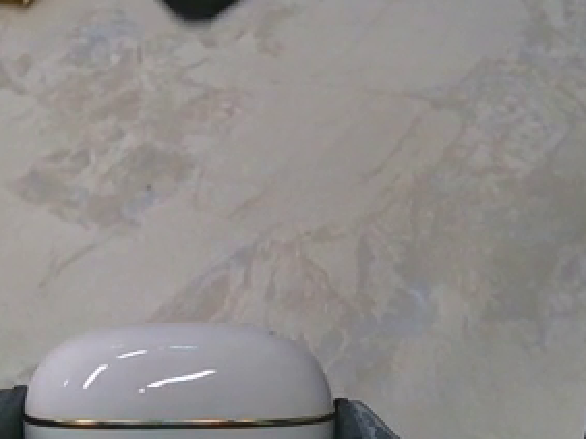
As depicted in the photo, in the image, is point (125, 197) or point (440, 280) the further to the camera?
point (125, 197)

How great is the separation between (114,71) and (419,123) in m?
0.191

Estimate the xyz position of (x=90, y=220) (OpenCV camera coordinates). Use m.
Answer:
(-0.101, 0.001, 0.396)

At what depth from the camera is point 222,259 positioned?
1.223ft

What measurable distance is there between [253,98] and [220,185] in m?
0.084

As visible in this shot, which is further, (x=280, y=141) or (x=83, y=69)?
(x=83, y=69)

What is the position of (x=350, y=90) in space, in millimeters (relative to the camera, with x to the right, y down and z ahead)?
(33, -75, 486)

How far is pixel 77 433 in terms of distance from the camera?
12.4 centimetres

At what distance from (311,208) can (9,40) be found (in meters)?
0.270

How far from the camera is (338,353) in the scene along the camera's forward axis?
1.083 feet

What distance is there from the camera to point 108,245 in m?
0.381

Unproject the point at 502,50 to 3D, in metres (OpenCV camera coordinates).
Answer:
(0.127, -0.103, 0.520)

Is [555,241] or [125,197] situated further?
[125,197]

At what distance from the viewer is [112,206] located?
1.323 ft

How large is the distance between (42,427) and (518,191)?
328mm

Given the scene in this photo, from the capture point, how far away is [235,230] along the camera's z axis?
1.275 ft

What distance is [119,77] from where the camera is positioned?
500 mm

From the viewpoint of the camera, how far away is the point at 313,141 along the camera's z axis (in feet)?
1.463

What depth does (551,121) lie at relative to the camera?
46.0 centimetres

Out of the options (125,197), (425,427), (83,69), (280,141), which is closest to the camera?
(425,427)

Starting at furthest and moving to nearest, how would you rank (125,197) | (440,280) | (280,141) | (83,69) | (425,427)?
(83,69) > (280,141) > (125,197) > (440,280) > (425,427)

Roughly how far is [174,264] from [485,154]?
176 mm

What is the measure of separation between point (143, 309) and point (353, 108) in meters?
0.186
